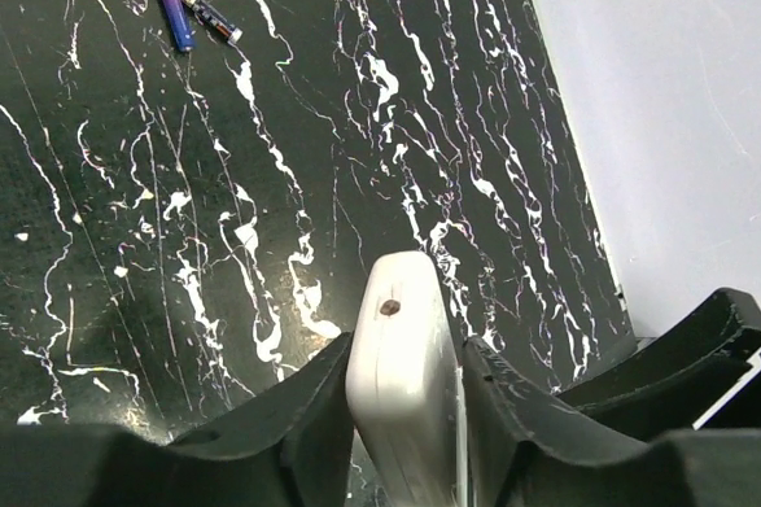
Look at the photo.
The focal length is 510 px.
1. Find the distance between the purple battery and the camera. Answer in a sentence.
It's 32.0 cm away.
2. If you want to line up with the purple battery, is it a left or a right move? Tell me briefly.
Left, that's it.
